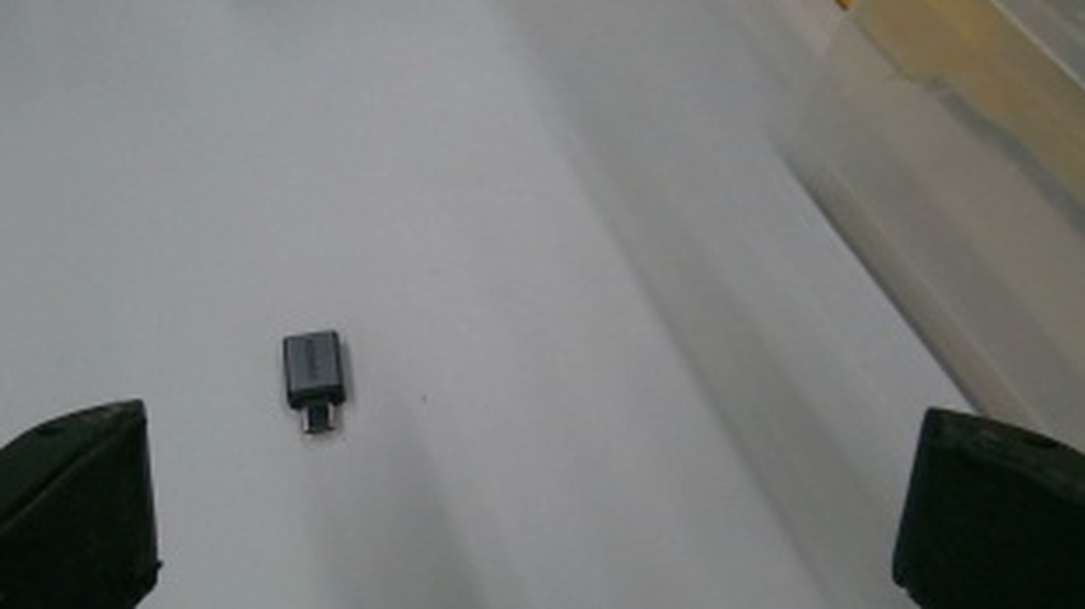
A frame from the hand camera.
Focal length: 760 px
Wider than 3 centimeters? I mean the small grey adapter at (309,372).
no

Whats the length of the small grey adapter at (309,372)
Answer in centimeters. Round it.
3 centimeters

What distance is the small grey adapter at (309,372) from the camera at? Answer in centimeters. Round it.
19 centimeters

